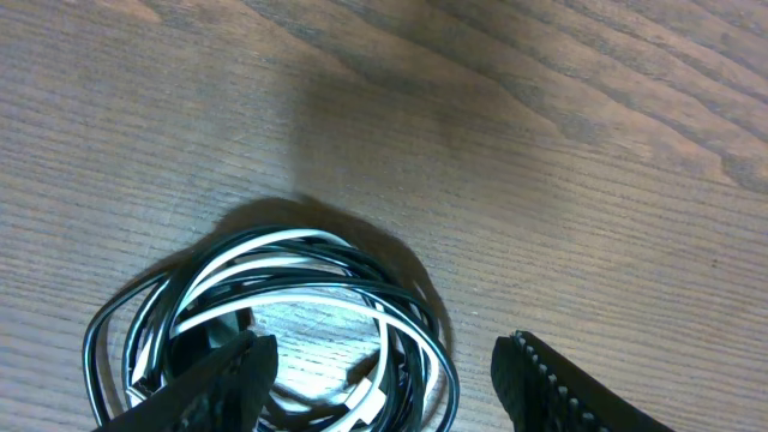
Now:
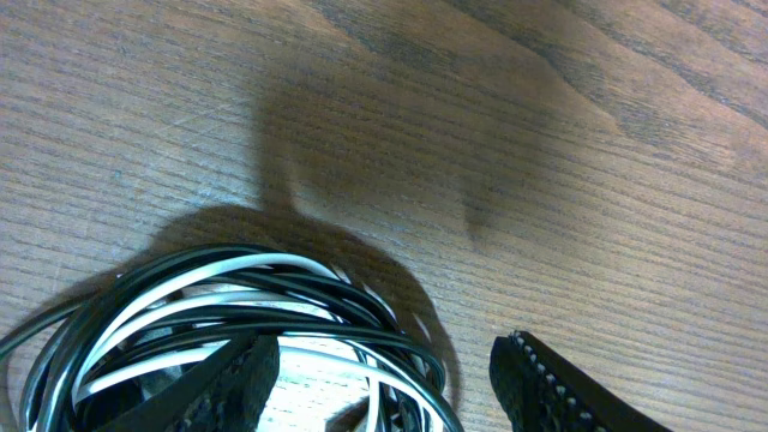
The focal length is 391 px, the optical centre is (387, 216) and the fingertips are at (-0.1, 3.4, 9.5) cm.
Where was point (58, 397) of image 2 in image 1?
[161, 337]
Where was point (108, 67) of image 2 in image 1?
[189, 102]
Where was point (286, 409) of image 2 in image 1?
[315, 360]
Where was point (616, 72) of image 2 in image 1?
[553, 91]
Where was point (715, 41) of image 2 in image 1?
[625, 66]
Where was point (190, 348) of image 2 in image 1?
[246, 297]
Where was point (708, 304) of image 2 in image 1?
[646, 268]
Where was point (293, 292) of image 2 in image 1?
[321, 259]
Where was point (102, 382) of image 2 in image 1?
[186, 324]
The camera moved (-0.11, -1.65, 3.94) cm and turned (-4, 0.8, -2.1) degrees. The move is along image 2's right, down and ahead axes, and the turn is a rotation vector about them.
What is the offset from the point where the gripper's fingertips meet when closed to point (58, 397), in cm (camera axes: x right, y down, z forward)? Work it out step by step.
Same point in image 1: (161, 337)
Lens distortion: small
With the camera's turn undone = (161, 337) rotated by (4, -0.8, 2.1) degrees = (154, 300)
Parallax in y = 300 - 397 = -97 px
Pixels from centre = 300 - 216 = 84 px
Depth = (focal length * move down - pixels from centre * move ahead) / parallax = (391 * (-1.65) - 84 * 3.94) / (-97) = (-645.15 - 330.96) / (-97) = -976.11 / (-97) = 10.1 cm
Right of the camera = (x - centre x) * depth / focal length = (58 - 387) * 10.1 / 391 = -8.5 cm
Down from the camera = (y - centre y) * depth / focal length = (397 - 216) * 10.1 / 391 = 4.7 cm
From the fingertips = (right, down, depth) - fingertips = (-8.5, 4.7, 10.1) - (-0.1, 3.4, 9.5) = (-8.4, 1.3, 0.6) cm
Between the fingers? no
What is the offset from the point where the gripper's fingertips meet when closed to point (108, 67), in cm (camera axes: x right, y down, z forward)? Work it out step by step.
Same point in image 1: (189, 102)
Lens distortion: small
With the camera's turn undone = (189, 102) rotated by (4, -0.8, 2.1) degrees = (182, 63)
Parallax in x = 182 - 108 = 74 px
Pixels from centre = 182 - 387 = -205 px
Depth = (focal length * move right - pixels from centre * move ahead) / parallax = (391 * (-0.11) - (-205) * 3.94) / 74 = (-43.01 - (-807.7)) / 74 = 764.69 / 74 = 10.3 cm
Right of the camera = (x - centre x) * depth / focal length = (108 - 387) * 10.3 / 391 = -7.3 cm
Down from the camera = (y - centre y) * depth / focal length = (67 - 216) * 10.3 / 391 = -3.9 cm
From the fingertips = (right, down, depth) - fingertips = (-7.3, -3.9, 10.3) - (-0.1, 3.4, 9.5) = (-7.2, -7.3, 0.8) cm
Between the fingers? no
